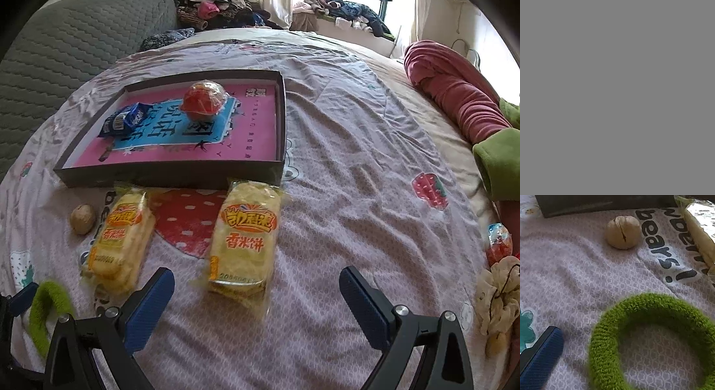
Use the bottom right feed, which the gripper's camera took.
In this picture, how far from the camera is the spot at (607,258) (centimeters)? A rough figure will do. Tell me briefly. The z-distance from the camera to the spot at (607,258) is 15 centimeters.
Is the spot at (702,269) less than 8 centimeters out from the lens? No
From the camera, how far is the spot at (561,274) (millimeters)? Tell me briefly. The spot at (561,274) is at a depth of 147 millimeters.
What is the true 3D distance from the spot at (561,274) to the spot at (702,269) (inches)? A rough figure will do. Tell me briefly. The spot at (561,274) and the spot at (702,269) are 4 inches apart.
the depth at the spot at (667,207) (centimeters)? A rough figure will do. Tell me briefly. The distance from the camera to the spot at (667,207) is 19 centimeters.
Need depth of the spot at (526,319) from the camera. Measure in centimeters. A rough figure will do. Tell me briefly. The range from the camera to the spot at (526,319) is 13 centimeters.
